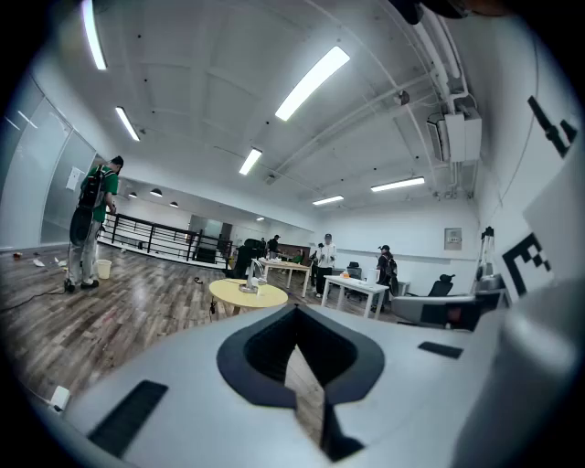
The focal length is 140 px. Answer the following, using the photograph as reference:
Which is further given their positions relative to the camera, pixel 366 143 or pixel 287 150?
pixel 287 150

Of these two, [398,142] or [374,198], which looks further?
[374,198]

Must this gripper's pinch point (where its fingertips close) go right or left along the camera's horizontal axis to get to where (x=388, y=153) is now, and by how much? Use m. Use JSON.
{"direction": "right", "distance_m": 2.019}

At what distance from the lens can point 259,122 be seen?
2562 millimetres

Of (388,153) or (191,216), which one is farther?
(191,216)

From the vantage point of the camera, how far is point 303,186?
4882 mm

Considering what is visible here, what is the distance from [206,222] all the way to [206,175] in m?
2.245

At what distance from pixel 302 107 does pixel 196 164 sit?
3.647 metres

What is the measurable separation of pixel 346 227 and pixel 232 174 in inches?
181.59

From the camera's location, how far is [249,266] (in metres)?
2.451

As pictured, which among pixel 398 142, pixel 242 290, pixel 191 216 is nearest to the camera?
pixel 242 290

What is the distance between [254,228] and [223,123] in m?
4.323

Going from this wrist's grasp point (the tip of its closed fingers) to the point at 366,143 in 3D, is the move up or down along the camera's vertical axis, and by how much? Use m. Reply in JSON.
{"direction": "up", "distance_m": 1.996}

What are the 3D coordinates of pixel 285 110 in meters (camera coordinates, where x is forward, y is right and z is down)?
(1.501, -0.134, -1.701)

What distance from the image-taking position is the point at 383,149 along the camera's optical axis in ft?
7.877

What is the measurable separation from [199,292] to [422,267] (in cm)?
516.2

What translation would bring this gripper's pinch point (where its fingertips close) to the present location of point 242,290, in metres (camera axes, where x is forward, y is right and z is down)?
(0.838, -0.399, 0.358)

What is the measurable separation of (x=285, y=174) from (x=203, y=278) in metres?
3.883

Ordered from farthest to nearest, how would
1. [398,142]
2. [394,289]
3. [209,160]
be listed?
[209,160] > [394,289] > [398,142]

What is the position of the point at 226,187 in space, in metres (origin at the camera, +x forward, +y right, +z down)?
(4.241, -2.332, -1.588)

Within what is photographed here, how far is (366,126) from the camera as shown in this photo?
205.1cm

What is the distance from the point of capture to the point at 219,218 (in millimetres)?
5397

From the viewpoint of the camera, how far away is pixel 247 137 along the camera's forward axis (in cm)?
306.2

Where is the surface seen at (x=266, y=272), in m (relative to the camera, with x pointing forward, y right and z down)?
(2.677, -0.580, 0.762)

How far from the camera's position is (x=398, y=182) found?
244.8cm

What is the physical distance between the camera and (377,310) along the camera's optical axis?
6.203 ft

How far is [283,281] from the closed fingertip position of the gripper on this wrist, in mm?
4780
